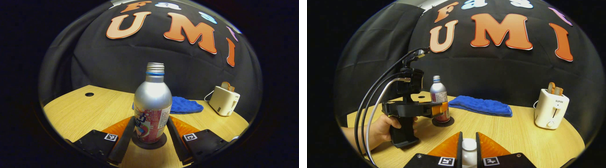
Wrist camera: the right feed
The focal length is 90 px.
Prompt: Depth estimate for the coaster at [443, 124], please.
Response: 36 centimetres

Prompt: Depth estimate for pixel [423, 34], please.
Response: 81 centimetres

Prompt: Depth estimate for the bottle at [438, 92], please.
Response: 30 centimetres

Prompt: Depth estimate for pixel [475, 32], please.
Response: 55 centimetres

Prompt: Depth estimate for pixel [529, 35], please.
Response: 34 centimetres

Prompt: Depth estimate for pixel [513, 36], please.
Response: 40 centimetres

